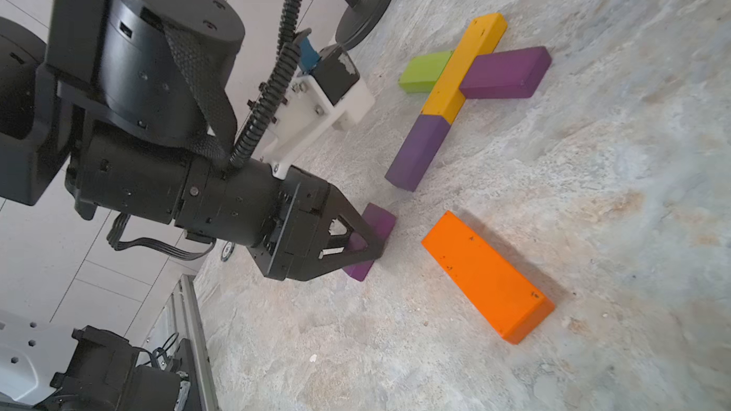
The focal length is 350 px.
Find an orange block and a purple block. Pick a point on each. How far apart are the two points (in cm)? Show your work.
Orange block: pixel (506, 299), depth: about 18.9 cm
Purple block: pixel (506, 75), depth: about 25.7 cm
Difference across the image: about 14.4 cm
Depth difference = 25.7 - 18.9 = 6.8 cm
Total distance = sqrt(difference across the image^2 + depth difference^2) = sqrt(14.4^2 + 6.8^2) = 15.9 cm
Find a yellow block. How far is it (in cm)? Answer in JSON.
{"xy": [485, 31], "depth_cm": 29.7}
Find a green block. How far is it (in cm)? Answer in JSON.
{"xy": [426, 66], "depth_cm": 34.6}
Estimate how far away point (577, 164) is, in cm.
20.6
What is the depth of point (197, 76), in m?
0.16
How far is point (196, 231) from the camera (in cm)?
23.8
